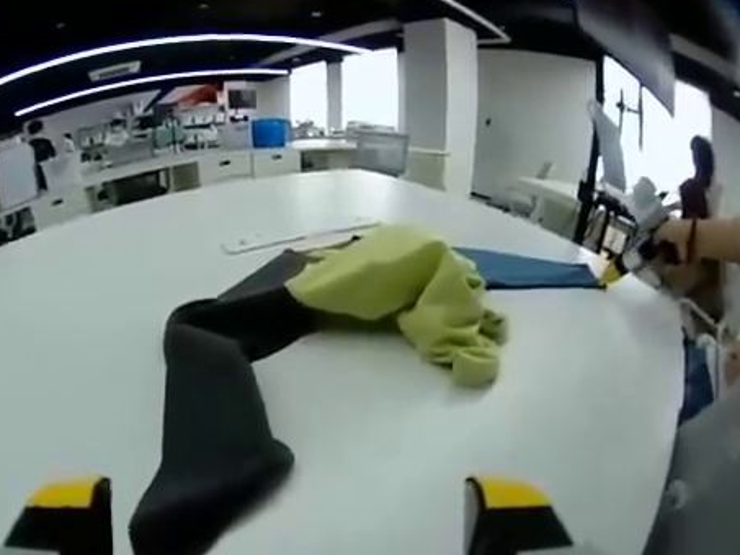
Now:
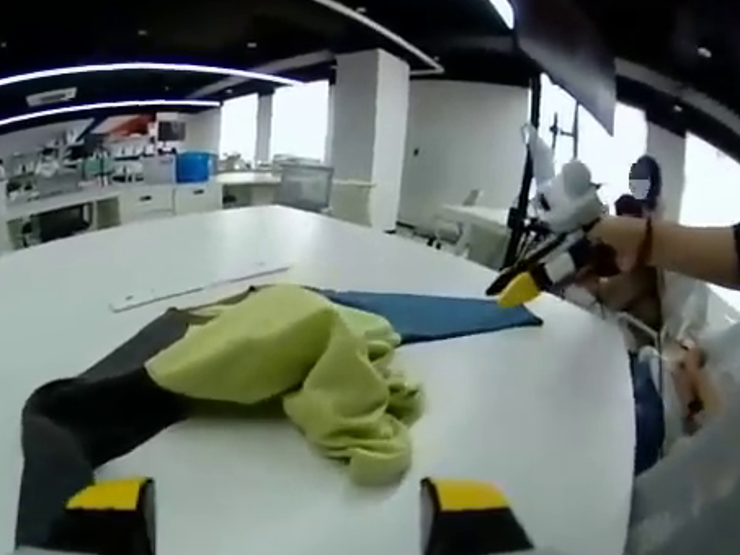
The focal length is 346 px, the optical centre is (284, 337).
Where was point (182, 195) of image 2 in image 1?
[260, 160]
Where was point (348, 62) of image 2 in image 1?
[415, 31]
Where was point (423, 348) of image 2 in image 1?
[504, 294]
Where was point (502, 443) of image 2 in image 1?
[569, 372]
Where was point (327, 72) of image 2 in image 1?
[394, 40]
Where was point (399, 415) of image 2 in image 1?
[489, 336]
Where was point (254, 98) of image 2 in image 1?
[322, 66]
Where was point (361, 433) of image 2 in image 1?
[463, 341]
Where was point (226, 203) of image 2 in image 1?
[304, 168]
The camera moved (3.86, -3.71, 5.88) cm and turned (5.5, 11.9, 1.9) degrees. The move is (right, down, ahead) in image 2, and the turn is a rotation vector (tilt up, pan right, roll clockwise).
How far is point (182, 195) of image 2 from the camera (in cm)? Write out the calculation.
Same point in image 1: (260, 160)
Lens distortion: too large to triangulate
Depth ≈ 226.5 cm
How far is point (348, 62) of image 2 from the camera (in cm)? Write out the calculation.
Same point in image 1: (415, 31)
Lens distortion: too large to triangulate
Depth ≈ 357.2 cm
